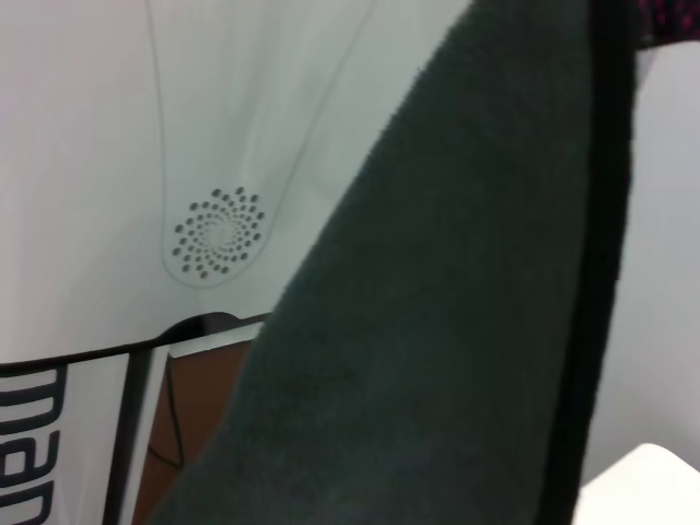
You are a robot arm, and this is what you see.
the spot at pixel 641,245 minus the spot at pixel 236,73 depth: 35 cm
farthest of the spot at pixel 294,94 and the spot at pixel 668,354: The spot at pixel 668,354
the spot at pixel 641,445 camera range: 76 cm
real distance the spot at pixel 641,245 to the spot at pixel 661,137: 13 cm
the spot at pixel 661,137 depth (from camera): 70 cm
